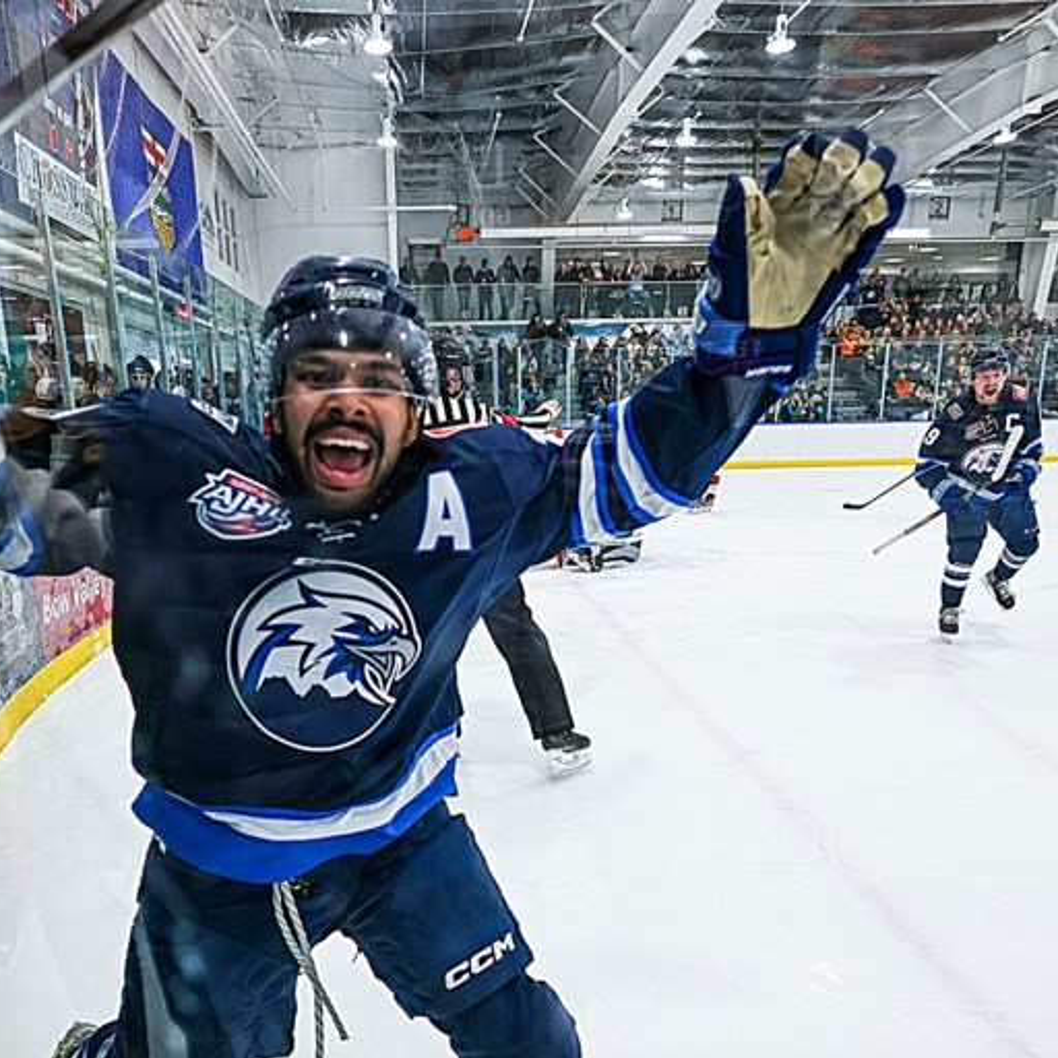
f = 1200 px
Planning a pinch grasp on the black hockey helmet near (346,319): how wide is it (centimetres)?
19
